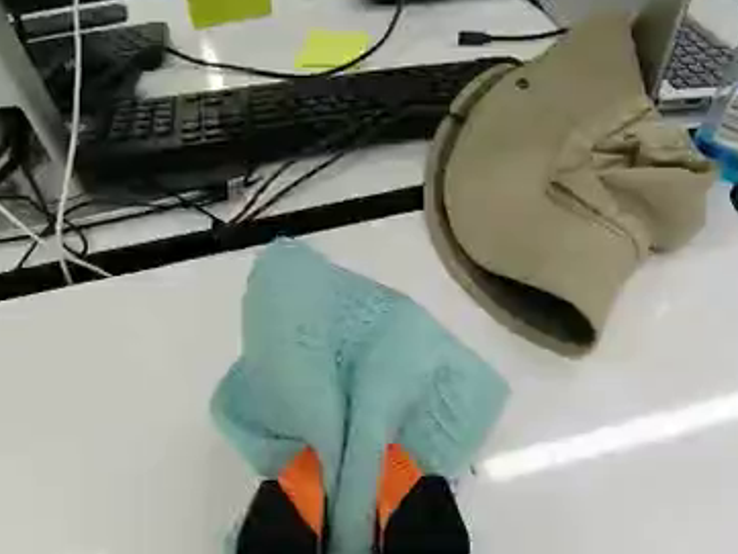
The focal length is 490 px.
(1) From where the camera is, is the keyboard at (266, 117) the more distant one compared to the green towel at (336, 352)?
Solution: Yes.
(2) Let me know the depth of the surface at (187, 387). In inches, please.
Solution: 11.7
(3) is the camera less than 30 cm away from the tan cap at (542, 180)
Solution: No.
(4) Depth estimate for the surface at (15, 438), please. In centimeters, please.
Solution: 27.0
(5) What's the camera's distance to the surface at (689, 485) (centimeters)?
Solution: 24.7
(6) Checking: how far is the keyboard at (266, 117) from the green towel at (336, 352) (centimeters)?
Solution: 35.5
